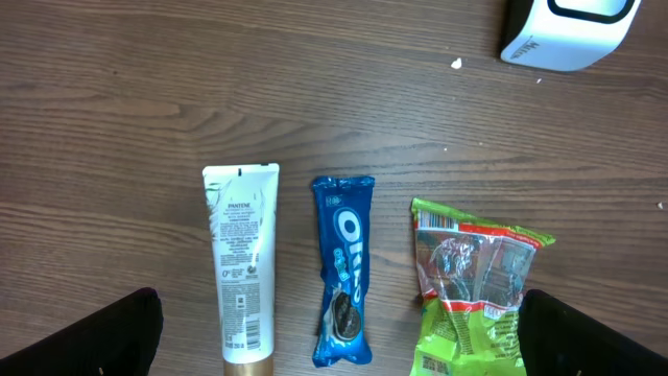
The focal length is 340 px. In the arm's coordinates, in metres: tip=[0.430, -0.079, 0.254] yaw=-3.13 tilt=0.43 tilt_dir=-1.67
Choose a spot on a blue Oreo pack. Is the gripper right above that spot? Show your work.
Blue Oreo pack: pixel (344, 193)
Spot straight below the gripper: (322, 217)
Gap right in the picture: about 0.021 m
Gap up in the picture: about 0.024 m
Picture right, in the arm's axes = (cos(yaw), sin(yaw)) = (cos(-3.13), sin(-3.13)) = (-1.000, -0.012)
Picture up, in the arm's axes = (-sin(yaw), cos(yaw)) = (0.012, -1.000)
Move = gap right * picture right + gap up * picture up = 0.021 * (-1.000, -0.012) + 0.024 * (0.012, -1.000) = (-0.021, -0.024) m
Target = tip + move = (0.430, -0.079) + (-0.021, -0.024) = (0.409, -0.103) m
Length of the move = sqrt((-0.021)^2 + (-0.024)^2) = 0.032 m
Lined up (within 0.02 m)? 0.032 >= 0.02, so no
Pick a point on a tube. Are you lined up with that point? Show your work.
Tube: pixel (240, 186)
Spot straight below the gripper: (322, 217)
Gap right in the picture: about -0.082 m
Gap up in the picture: about 0.030 m
Picture right, in the arm's axes = (cos(yaw), sin(yaw)) = (cos(-3.13), sin(-3.13)) = (-1.000, -0.012)
Picture up, in the arm's axes = (-sin(yaw), cos(yaw)) = (0.012, -1.000)
Move = gap right * picture right + gap up * picture up = -0.082 * (-1.000, -0.012) + 0.030 * (0.012, -1.000) = (0.082, -0.029) m
Target = tip + move = (0.430, -0.079) + (0.082, -0.029) = (0.512, -0.108) m
Length of the move = sqrt(0.082^2 + (-0.029)^2) = 0.087 m
Lined up (within 0.02 m)? 0.087 >= 0.02, so no
